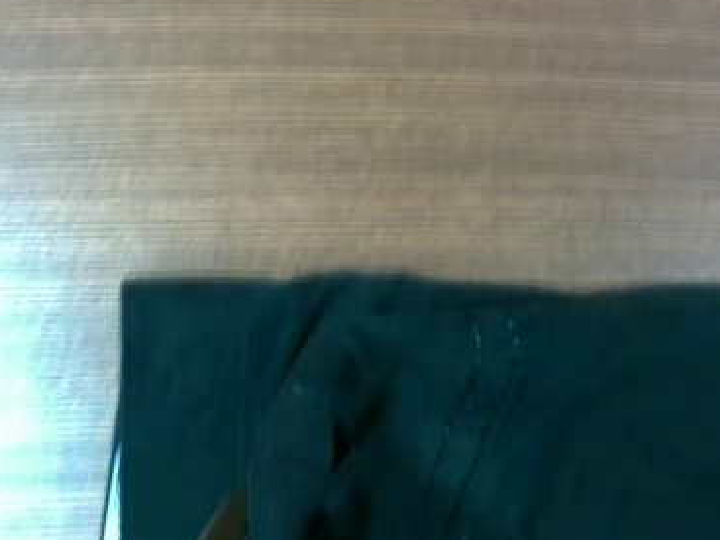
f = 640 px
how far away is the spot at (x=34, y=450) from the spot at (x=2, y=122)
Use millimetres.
Around 112mm.

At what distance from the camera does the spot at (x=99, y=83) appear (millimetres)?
Around 216mm.

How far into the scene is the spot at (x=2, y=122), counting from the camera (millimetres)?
208mm.

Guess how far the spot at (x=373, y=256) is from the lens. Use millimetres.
Roughly 215mm from the viewpoint.

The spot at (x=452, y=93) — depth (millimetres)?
The camera is 231mm from the spot at (x=452, y=93).

